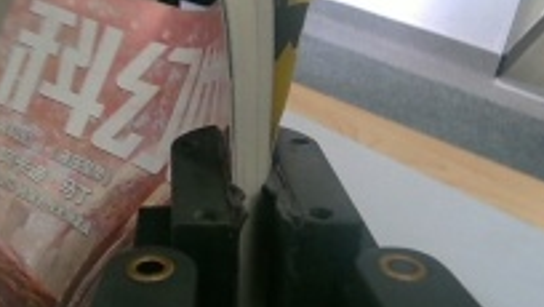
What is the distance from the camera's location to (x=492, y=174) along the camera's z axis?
48.5 cm

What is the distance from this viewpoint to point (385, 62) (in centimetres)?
188.1

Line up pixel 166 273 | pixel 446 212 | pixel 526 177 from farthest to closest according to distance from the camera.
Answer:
1. pixel 526 177
2. pixel 446 212
3. pixel 166 273

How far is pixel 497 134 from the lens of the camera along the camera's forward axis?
160.9 centimetres

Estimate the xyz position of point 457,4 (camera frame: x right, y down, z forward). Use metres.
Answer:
(0.536, -0.440, 1.785)

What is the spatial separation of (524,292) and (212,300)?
338 mm

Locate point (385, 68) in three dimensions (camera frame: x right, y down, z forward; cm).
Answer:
(34.1, -26.4, 185.0)

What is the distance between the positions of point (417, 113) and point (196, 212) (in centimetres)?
164.3

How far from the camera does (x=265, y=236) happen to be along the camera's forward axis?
0.088m

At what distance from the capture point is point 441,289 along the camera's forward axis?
7.0cm

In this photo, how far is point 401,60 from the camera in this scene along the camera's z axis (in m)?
1.888

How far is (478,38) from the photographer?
180.7cm

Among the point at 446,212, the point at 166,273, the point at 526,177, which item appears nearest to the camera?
the point at 166,273

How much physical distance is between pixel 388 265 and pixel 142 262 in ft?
0.100

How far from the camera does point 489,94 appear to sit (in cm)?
176.3

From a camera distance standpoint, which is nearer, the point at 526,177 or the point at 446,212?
the point at 446,212

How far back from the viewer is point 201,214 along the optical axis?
0.078 metres

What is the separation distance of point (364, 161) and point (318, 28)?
165.1 centimetres

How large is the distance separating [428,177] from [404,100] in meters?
1.298

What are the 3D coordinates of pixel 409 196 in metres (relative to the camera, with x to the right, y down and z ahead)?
(0.096, 0.030, 0.432)
